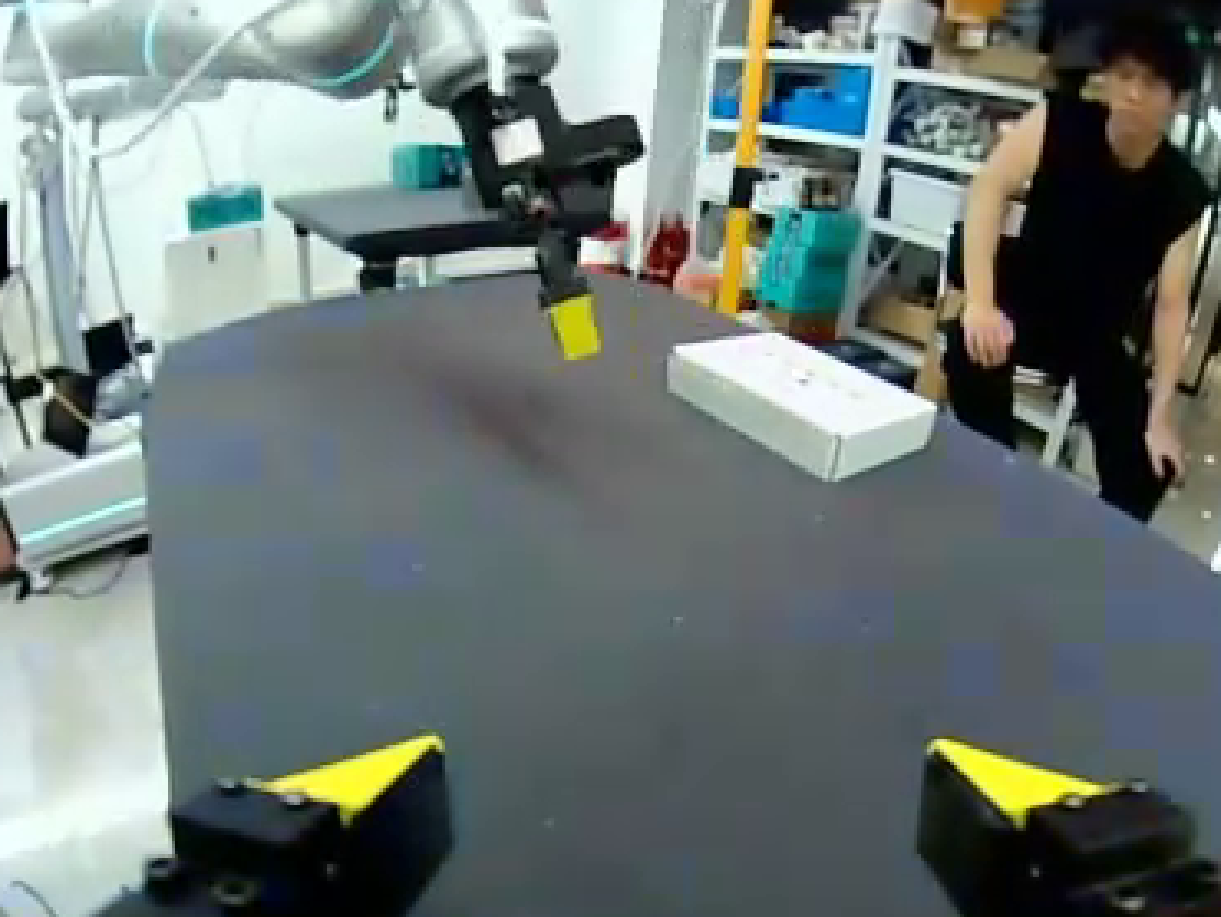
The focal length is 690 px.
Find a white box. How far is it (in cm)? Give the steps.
Location: (787, 397)
Opposite edges: (677, 349), (908, 454)
Span in pixels = √((908 − 677)² + (454 − 349)²) = 254 px
Real span ≈ 22.8 cm
Depth = focal length × real span / span in pixels = 690 × 22.8 / 254 = 61.9 cm
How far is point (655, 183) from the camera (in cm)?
364.1
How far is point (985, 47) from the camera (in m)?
2.14
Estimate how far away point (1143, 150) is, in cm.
104.4
